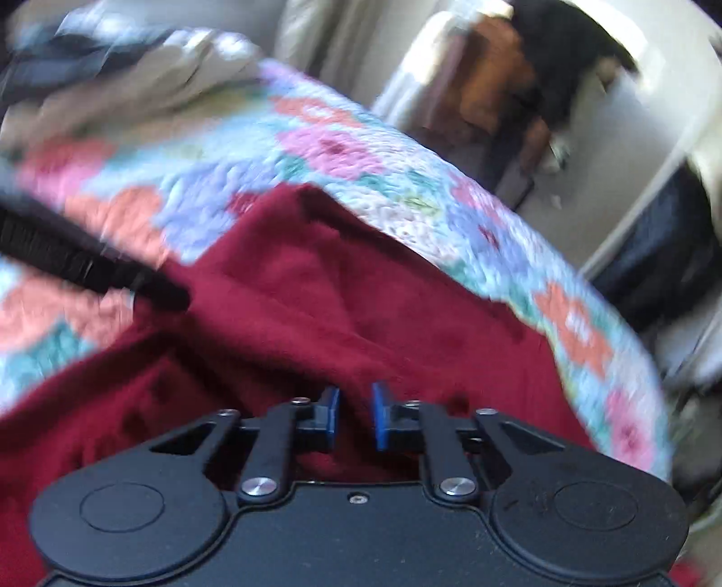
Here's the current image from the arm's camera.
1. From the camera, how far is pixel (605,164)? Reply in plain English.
Maybe 0.799 meters.
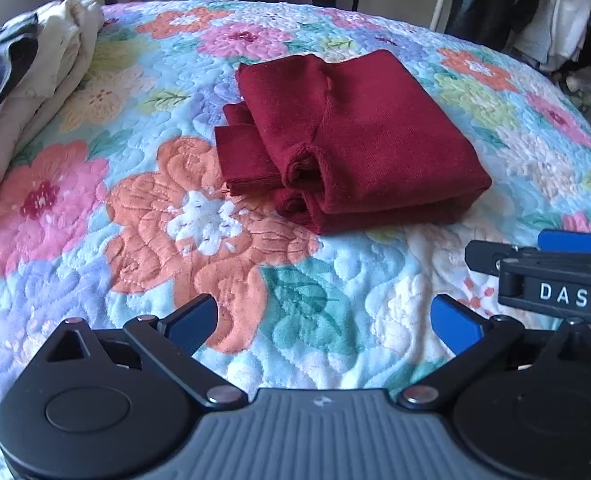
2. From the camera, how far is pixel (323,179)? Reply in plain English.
Maybe 0.212 meters.
